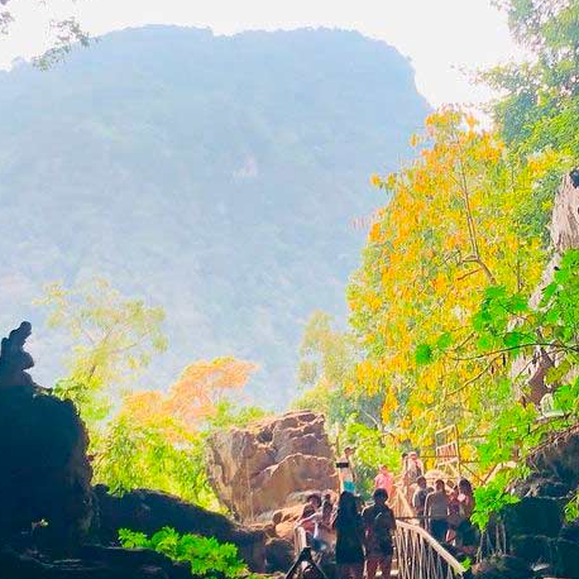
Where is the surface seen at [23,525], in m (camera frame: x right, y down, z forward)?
(-2.86, 2.58, 11.52)

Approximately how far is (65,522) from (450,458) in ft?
49.1

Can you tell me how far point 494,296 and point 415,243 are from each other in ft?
26.2

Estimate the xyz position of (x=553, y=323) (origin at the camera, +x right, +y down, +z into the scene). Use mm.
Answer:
(4260, 545, 15637)

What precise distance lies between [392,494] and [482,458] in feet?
27.0

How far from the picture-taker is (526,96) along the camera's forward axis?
30.8 m

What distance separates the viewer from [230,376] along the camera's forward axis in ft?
162

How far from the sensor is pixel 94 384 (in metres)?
19.6

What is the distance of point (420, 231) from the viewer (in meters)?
23.4

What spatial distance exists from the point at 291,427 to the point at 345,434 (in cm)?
702

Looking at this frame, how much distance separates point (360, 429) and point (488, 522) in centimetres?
430

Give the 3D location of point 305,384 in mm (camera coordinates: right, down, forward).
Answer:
(1004, 5274, 55682)

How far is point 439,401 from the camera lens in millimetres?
21212

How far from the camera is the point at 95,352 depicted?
127ft

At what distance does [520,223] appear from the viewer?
923 inches

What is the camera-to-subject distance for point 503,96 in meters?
31.2

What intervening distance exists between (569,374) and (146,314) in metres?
26.9

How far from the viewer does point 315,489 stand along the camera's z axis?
2540 centimetres
